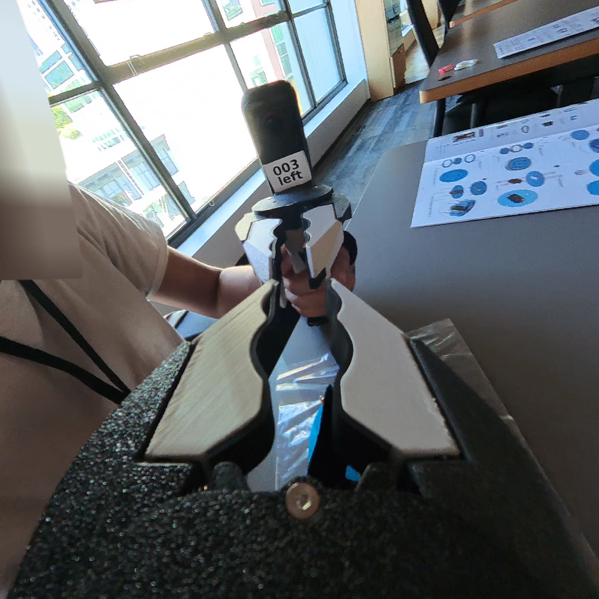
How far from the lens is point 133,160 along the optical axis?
1825mm

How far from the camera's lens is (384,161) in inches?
24.16

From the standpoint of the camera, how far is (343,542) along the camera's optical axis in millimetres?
45

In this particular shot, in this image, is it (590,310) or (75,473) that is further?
(590,310)

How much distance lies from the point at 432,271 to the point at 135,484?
13.14 inches

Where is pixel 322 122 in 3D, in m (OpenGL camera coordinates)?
(0.258, 1.873, -3.227)

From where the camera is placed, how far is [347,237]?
0.892ft

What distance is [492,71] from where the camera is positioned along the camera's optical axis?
0.79 meters

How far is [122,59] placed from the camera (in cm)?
172.4

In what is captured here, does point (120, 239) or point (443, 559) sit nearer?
point (443, 559)

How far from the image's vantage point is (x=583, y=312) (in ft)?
0.76

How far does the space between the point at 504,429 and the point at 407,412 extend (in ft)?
0.07

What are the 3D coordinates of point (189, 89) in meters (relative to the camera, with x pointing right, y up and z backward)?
(-0.750, 1.448, -2.127)

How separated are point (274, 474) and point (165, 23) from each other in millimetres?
2668

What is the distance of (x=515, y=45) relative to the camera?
0.87 meters

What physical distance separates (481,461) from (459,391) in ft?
0.06

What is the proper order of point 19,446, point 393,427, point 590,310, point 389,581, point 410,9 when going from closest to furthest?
point 389,581
point 393,427
point 590,310
point 19,446
point 410,9

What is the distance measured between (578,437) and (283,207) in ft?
0.84

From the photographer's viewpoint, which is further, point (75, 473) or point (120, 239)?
point (120, 239)

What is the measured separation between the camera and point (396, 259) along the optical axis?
1.205 ft

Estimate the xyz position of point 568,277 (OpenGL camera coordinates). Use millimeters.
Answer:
(242, 19, -260)

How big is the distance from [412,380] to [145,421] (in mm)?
68

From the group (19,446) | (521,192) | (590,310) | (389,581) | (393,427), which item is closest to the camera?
(389,581)
